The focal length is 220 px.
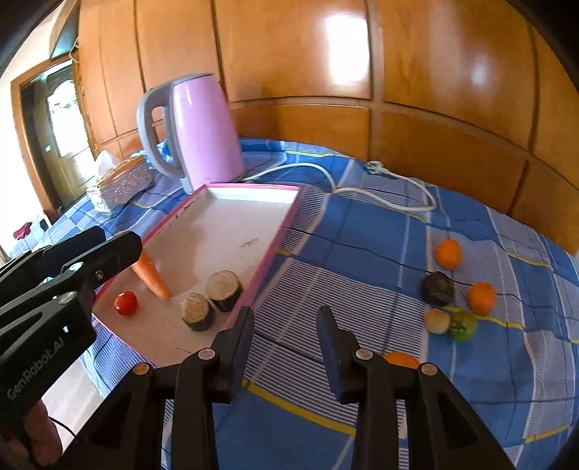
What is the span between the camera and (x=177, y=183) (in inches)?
18.76

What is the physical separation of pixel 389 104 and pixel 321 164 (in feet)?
0.668

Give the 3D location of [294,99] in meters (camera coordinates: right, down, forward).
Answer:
(0.022, -0.342, 0.414)

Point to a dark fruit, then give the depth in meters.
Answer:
(437, 288), 0.193 meters

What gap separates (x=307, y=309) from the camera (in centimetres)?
21.0

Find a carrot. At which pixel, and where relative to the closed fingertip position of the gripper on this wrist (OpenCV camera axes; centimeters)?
(149, 275), offset (-15.7, -1.0, 9.1)

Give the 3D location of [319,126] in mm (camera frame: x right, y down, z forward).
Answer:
(77, -279, 435)

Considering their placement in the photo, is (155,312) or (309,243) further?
(309,243)

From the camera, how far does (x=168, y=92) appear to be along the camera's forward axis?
0.263 m

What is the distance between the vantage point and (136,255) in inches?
3.96

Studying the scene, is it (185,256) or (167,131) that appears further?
(167,131)

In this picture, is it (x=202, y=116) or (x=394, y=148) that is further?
(x=394, y=148)

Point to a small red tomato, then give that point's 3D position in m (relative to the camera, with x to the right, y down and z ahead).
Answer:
[125,302], at (-0.178, 0.057, 0.198)

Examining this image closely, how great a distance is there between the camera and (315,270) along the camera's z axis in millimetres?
246

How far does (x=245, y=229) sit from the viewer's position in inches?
12.01

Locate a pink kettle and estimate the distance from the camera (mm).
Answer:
(195,133), 323 mm

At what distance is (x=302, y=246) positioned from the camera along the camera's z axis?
0.277 m

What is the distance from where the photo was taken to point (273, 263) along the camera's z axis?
0.257 m

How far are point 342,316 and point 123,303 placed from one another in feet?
0.769

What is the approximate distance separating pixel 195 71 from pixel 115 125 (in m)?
0.626

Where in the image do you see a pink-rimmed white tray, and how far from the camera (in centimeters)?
[249,188], 35.1 centimeters

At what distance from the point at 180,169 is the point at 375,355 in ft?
1.365
